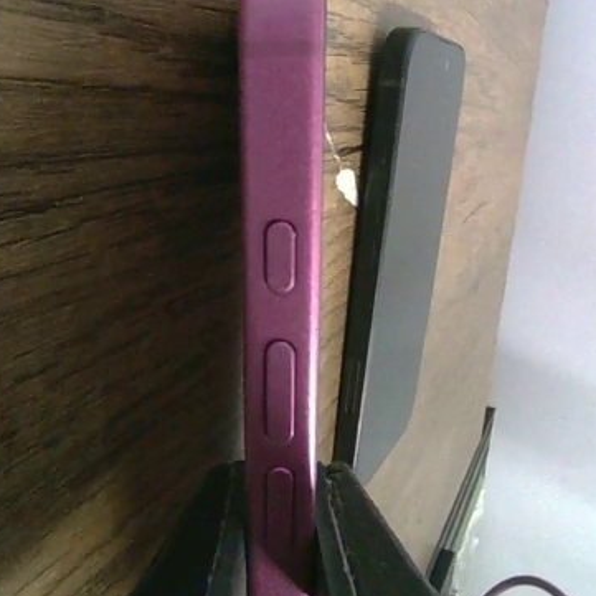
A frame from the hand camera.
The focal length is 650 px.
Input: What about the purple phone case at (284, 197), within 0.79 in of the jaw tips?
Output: nope
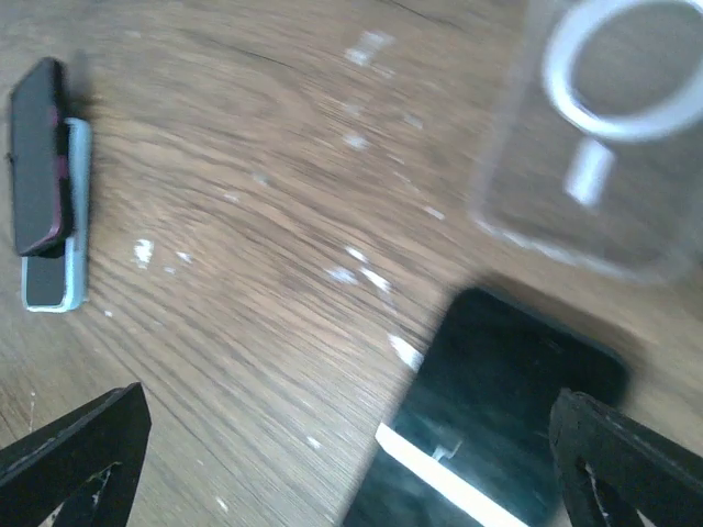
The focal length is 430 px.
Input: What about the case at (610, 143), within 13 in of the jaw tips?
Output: yep
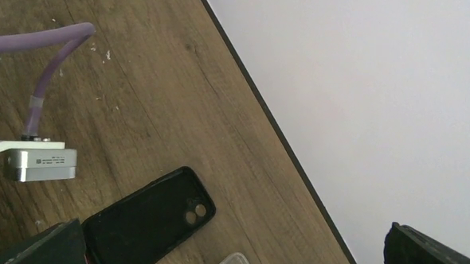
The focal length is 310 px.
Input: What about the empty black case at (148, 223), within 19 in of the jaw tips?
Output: yep
